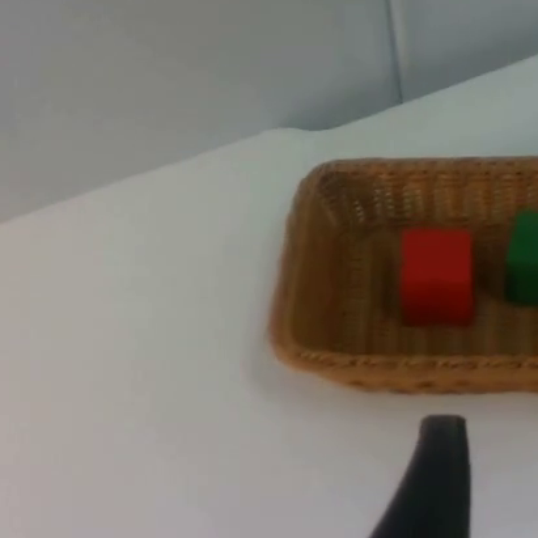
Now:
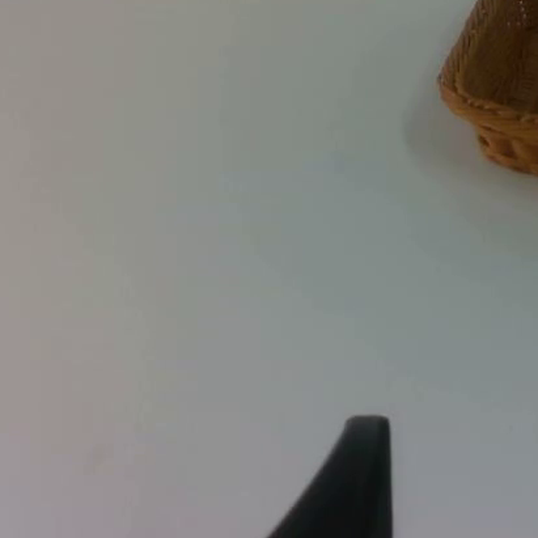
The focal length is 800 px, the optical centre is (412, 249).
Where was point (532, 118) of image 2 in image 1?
[367, 359]
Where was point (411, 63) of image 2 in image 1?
[236, 290]
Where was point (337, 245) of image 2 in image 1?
[202, 532]
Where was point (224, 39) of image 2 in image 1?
[33, 309]
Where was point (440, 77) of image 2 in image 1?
[270, 332]
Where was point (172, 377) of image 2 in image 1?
out of view
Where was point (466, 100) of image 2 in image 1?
[299, 354]
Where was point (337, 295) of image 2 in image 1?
out of view
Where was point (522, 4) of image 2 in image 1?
[331, 214]
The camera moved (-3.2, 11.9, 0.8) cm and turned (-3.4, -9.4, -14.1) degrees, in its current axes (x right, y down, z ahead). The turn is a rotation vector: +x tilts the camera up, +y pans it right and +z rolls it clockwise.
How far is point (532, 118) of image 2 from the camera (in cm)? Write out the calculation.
Same point in image 1: (367, 359)
Lens distortion: small
Corrected for the turn = (367, 359) rotated by (3.4, 9.4, 14.1) degrees = (478, 313)
Shift in y = 313 - 118 = 195 px
Pixels from centre = 313 - 249 = 64 px
Depth = (focal length · move down - pixels from centre · move ahead) / shift = (800 · 11.9 - 64 · 0.8) / 195 = (9520 - 51.2) / 195 = 9468.8 / 195 = 48.6 cm
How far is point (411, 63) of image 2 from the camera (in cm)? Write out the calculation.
Same point in image 1: (236, 290)
Lens distortion: small
Corrected for the turn = (236, 290) rotated by (3.4, 9.4, 14.1) degrees = (370, 215)
Shift in y = 215 - 63 = 152 px
Pixels from centre = 215 - 249 = -34 px
Depth = (focal length · move down - pixels from centre · move ahead) / shift = (800 · 11.9 - (-34) · 0.8) / 152 = (9520 - (-27.2)) / 152 = 9547.2 / 152 = 62.8 cm
